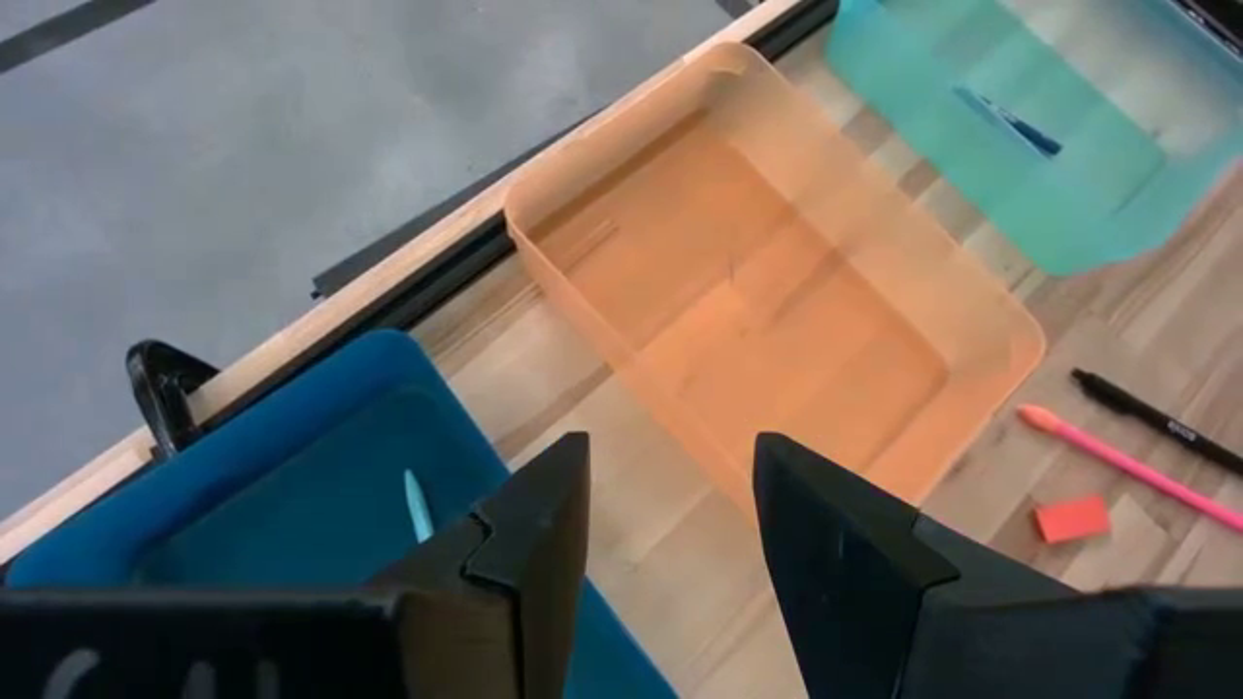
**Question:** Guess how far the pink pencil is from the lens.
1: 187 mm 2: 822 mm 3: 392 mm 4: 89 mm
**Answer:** 3

